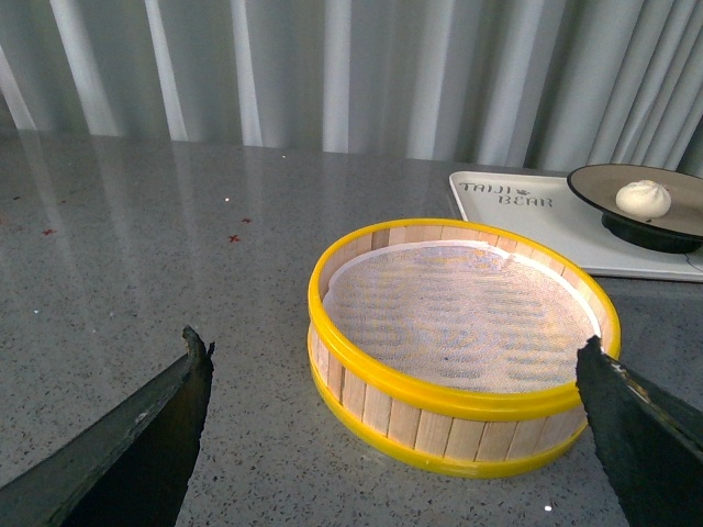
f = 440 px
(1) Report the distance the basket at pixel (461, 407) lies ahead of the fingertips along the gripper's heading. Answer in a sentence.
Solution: In the gripper's forward direction, the gap from the tips to the basket at pixel (461, 407) measures 86 mm.
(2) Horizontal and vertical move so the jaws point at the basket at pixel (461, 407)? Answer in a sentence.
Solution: The horizontal and vertical correction to target the basket at pixel (461, 407) is 50 mm to the right and 109 mm down.
